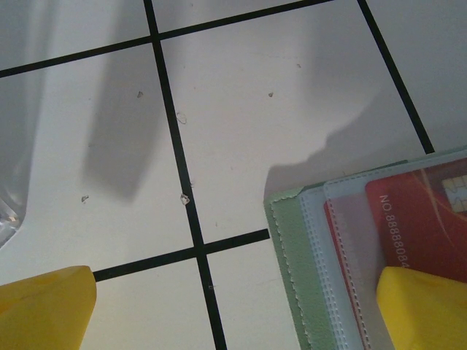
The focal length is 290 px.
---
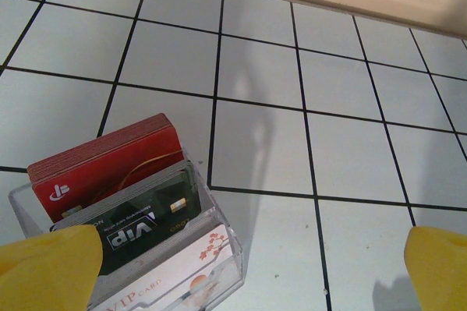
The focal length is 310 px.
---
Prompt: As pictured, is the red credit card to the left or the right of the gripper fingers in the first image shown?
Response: right

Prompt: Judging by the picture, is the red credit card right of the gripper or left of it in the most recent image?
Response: left

